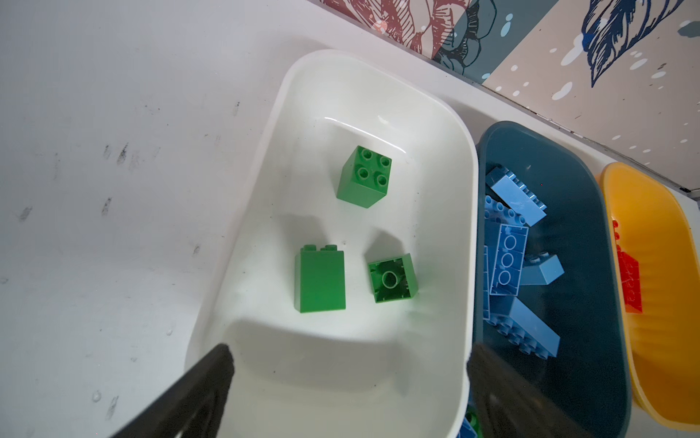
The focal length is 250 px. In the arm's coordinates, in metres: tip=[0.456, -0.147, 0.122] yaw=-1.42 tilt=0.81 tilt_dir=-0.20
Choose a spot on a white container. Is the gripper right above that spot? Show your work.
White container: at (356, 371)
Where the gripper would land: (298, 323)
Offset right in the image: about 0.047 m
Offset up in the image: about -0.035 m
Image right, in the arm's axes = (cos(yaw), sin(yaw)) = (cos(-1.42), sin(-1.42)) = (0.150, -0.989)
Image up, in the arm's axes = (-sin(yaw), cos(yaw)) = (0.989, 0.150)
Move = offset right * image right + offset up * image up = 0.047 * (0.150, -0.989) + (-0.035) * (0.989, 0.150) = (-0.028, -0.052) m
Target = tip + move = (0.456, -0.147) + (-0.028, -0.052) = (0.428, -0.199) m
Distance to move = sqrt((-0.028)^2 + (-0.052)^2) = 0.059 m
Lined up (within 0.02 m)? 0.059 >= 0.02, so no
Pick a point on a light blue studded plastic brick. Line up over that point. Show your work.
Light blue studded plastic brick: at (521, 199)
Where the gripper would land: (298, 323)
Offset right in the image: about 0.226 m
Offset up in the image: about 0.108 m
Image right, in the arm's axes = (cos(yaw), sin(yaw)) = (cos(-1.42), sin(-1.42)) = (0.150, -0.989)
Image up, in the arm's axes = (-sin(yaw), cos(yaw)) = (0.989, 0.150)
Move = offset right * image right + offset up * image up = 0.226 * (0.150, -0.989) + 0.108 * (0.989, 0.150) = (0.141, -0.207) m
Target = tip + move = (0.456, -0.147) + (0.141, -0.207) = (0.597, -0.354) m
Distance to move = sqrt(0.141^2 + (-0.207)^2) = 0.250 m
Lined up before moving (within 0.02 m)? 0.250 >= 0.02, so no
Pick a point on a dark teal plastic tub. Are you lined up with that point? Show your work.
Dark teal plastic tub: at (582, 379)
Where the gripper would land: (298, 323)
Offset right in the image: about 0.258 m
Offset up in the image: about -0.053 m
Image right, in the arm's axes = (cos(yaw), sin(yaw)) = (cos(-1.42), sin(-1.42)) = (0.150, -0.989)
Image up, in the arm's axes = (-sin(yaw), cos(yaw)) = (0.989, 0.150)
Move = offset right * image right + offset up * image up = 0.258 * (0.150, -0.989) + (-0.053) * (0.989, 0.150) = (-0.014, -0.263) m
Target = tip + move = (0.456, -0.147) + (-0.014, -0.263) = (0.442, -0.410) m
Distance to move = sqrt((-0.014)^2 + (-0.263)^2) = 0.263 m
Lined up (within 0.02 m)? 0.263 >= 0.02, so no
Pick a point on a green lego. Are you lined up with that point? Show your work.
Green lego: at (363, 184)
Where the gripper would land: (298, 323)
Offset right in the image: about 0.038 m
Offset up in the image: about 0.095 m
Image right, in the arm's axes = (cos(yaw), sin(yaw)) = (cos(-1.42), sin(-1.42)) = (0.150, -0.989)
Image up, in the arm's axes = (-sin(yaw), cos(yaw)) = (0.989, 0.150)
Move = offset right * image right + offset up * image up = 0.038 * (0.150, -0.989) + 0.095 * (0.989, 0.150) = (0.100, -0.023) m
Target = tip + move = (0.456, -0.147) + (0.100, -0.023) = (0.556, -0.170) m
Distance to move = sqrt(0.100^2 + (-0.023)^2) = 0.103 m
Lined up (within 0.02 m)? 0.103 >= 0.02, so no
